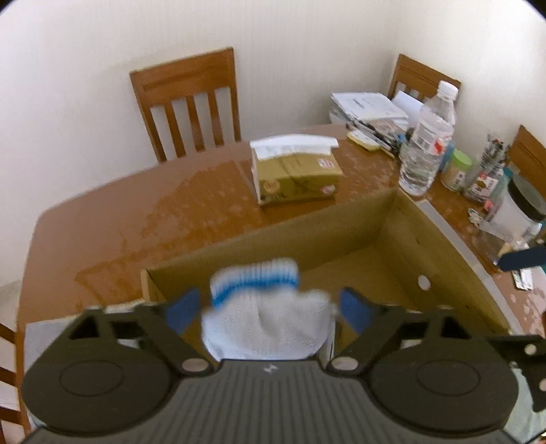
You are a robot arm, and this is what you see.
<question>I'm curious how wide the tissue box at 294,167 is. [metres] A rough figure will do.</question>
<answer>0.13 m.</answer>
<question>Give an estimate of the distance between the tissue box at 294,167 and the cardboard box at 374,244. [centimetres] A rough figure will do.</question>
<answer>16 cm.</answer>
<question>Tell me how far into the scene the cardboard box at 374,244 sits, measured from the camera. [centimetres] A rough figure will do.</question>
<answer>34 cm.</answer>
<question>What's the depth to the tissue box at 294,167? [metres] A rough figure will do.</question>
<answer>0.37 m.</answer>
